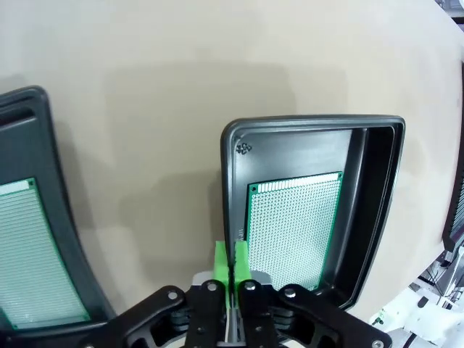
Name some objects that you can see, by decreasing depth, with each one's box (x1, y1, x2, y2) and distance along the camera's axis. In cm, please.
1. green perforated circuit board: [246, 172, 343, 290], 16.9 cm
2. green perforated circuit board: [0, 178, 90, 329], 14.4 cm

